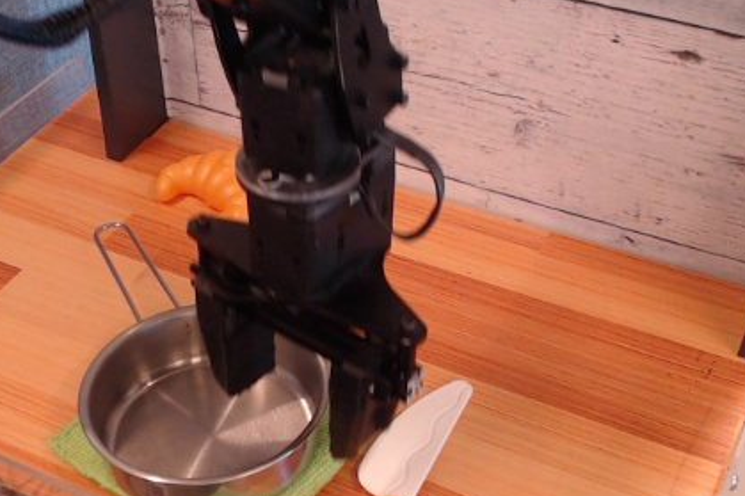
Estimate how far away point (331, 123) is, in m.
0.321
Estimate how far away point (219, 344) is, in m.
0.400
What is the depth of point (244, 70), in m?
0.314
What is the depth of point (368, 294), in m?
0.359
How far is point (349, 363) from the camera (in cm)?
35.6
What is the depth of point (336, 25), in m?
0.288
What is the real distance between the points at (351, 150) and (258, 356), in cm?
10.9
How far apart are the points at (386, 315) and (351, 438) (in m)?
0.050
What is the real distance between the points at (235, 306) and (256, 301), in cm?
1.2
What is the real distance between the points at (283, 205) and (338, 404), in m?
0.077
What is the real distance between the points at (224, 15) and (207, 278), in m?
0.106
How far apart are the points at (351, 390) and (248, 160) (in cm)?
8.3
